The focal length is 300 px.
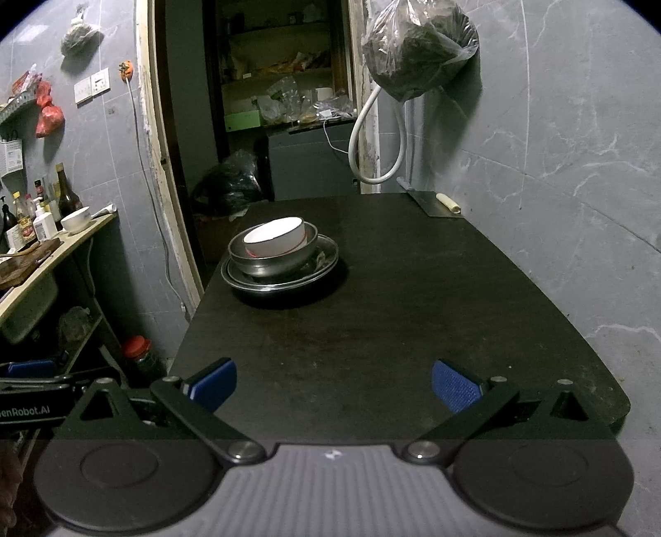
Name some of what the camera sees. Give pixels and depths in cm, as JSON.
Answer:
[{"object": "plastic bag", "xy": [419, 46], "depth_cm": 41.1}, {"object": "white bowl", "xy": [279, 242], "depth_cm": 38.9}, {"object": "grey marbled wall", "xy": [558, 165], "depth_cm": 30.2}, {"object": "dark table", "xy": [393, 314], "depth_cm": 35.8}, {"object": "cleaver", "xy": [434, 203], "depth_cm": 68.5}]

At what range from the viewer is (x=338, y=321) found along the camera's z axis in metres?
0.353

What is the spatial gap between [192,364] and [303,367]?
0.412ft

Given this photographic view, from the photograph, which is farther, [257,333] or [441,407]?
[257,333]

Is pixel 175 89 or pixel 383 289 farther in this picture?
pixel 175 89

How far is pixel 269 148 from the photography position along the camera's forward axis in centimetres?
124.7

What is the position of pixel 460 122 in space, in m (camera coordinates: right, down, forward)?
(0.263, -0.348, 0.544)

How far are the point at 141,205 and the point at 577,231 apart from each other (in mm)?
1230

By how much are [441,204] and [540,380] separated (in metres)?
0.519

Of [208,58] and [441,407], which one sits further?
[208,58]

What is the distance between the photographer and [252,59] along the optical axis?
164.0cm

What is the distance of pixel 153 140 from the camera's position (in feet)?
2.734

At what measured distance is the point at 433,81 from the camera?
19.83 inches

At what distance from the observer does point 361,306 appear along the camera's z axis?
37.5 cm

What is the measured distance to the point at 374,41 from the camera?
48.6 cm

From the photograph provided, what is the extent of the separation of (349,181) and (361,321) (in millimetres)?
1139

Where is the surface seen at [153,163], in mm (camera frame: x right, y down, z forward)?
(-639, -431, 870)

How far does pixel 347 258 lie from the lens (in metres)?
0.482
